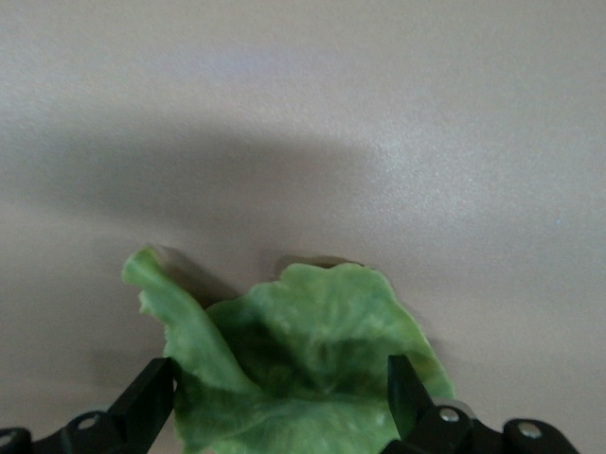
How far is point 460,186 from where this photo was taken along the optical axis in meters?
0.136

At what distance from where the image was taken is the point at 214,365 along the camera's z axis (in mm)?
131

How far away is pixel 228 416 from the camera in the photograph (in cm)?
13.2

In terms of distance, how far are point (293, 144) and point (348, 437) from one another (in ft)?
0.365

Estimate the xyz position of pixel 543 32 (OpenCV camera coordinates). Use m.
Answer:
(0.084, -0.069, 0.128)

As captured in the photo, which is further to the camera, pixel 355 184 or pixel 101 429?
pixel 355 184

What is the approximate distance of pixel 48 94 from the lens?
13.0cm

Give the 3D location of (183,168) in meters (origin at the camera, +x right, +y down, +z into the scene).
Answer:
(-0.045, -0.022, 0.134)

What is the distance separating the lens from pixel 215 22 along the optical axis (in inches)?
5.00

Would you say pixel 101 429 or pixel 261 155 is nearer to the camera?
pixel 101 429

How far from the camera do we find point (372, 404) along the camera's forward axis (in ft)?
0.455

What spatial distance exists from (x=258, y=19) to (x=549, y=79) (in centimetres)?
10.6

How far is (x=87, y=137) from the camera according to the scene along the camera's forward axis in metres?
0.132

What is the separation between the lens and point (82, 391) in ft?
0.478

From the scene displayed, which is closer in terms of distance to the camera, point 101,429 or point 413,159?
point 101,429

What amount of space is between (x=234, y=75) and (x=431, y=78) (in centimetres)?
7.0

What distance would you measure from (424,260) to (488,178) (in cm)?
3.8
